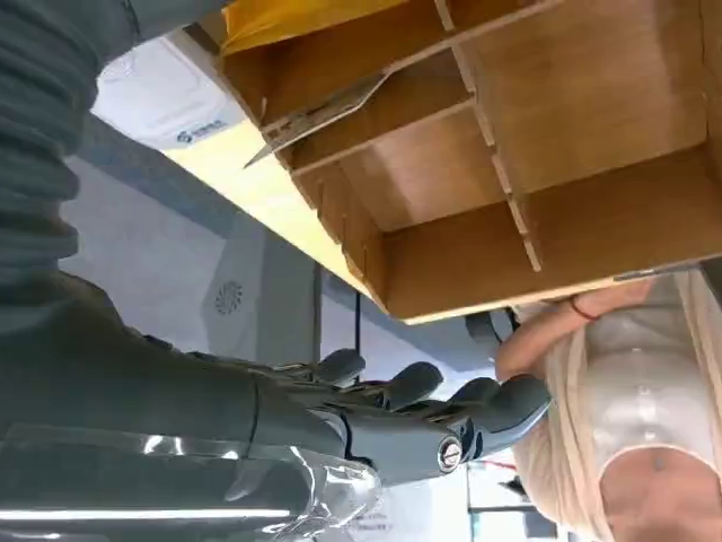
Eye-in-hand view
**Question:** How far away from the viewer does the card @ [319, 116] sit in millimeters? Tell me briefly.
**Answer:** Somewhere near 206 mm.

**Question:** From the camera, how far is the point at [580, 157] in millimeters? Tell me briefly.
**Answer:** Roughly 265 mm from the viewpoint.

**Question:** Please report the distance between the lens and the point at [521, 87]. Give it in millimeters. Tell me briefly.
**Answer:** Approximately 241 mm.

**Question:** Out of the point at [538, 34] and the point at [84, 219], which is closer in? Tell me briefly.
**Answer:** Should be the point at [538, 34].

**Question:** What's the depth of the point at [457, 505] in this frame in millimeters? Tell me briefly.
**Answer:** Around 5398 mm.

**Question:** In terms of distance to the camera, which is greater: the point at [584, 105] or the point at [190, 282]? Tell me briefly.
**Answer:** The point at [190, 282], by depth.

